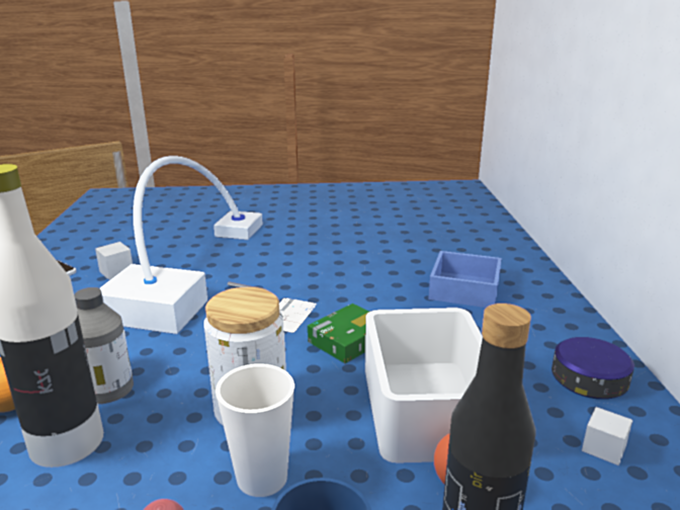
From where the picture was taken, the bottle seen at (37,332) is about 51.4 cm away.
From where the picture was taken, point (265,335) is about 58.0 cm away.
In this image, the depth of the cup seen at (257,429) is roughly 50.2 cm.
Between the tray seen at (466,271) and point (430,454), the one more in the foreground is point (430,454).
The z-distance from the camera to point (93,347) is 63.4 cm.
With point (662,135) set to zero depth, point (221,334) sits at -12.5 cm.
